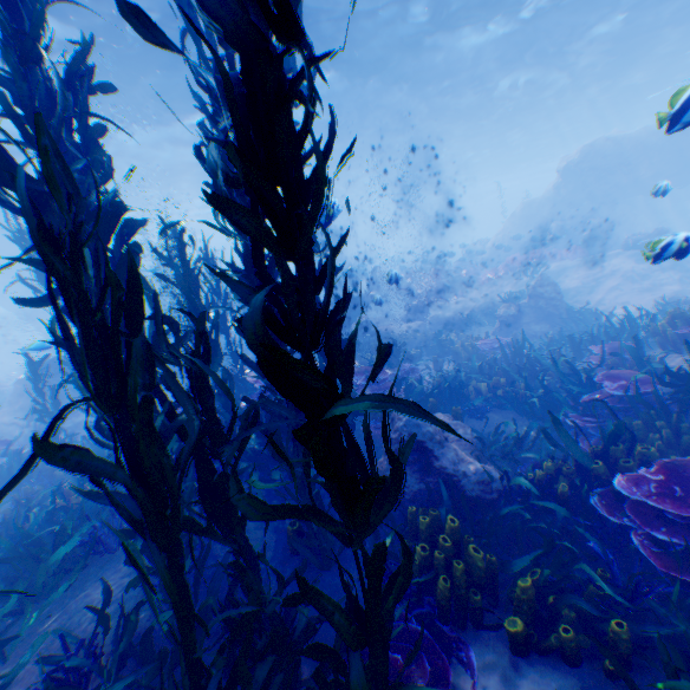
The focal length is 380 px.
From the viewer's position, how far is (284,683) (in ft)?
9.38

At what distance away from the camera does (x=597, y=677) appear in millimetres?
3029

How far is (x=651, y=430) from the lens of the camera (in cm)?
567

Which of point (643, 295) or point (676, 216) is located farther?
point (676, 216)

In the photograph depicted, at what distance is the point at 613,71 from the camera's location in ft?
77.9

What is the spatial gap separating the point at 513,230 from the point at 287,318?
29.5 meters

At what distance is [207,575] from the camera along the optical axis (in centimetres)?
426

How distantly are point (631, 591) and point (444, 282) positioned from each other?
27.4m

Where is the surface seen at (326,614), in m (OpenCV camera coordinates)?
(-0.10, 1.55, 2.13)

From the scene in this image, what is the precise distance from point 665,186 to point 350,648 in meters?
10.6

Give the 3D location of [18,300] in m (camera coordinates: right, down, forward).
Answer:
(-3.05, -0.41, 3.61)

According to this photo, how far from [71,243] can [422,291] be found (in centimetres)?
3074

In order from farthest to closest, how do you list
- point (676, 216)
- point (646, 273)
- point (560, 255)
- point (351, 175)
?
point (351, 175) > point (676, 216) > point (560, 255) > point (646, 273)

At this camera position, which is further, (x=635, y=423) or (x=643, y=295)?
(x=643, y=295)

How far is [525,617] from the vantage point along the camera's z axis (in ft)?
11.0

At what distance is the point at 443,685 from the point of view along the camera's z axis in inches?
118

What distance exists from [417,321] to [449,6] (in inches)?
483

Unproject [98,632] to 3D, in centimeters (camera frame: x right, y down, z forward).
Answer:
(-223, 261, 342)

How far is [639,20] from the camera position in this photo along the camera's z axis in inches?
716

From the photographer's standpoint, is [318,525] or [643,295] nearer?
[318,525]

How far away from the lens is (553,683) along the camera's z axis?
3.02 m

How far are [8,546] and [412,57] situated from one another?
2203 cm

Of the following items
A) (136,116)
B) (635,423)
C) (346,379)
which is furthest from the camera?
(136,116)
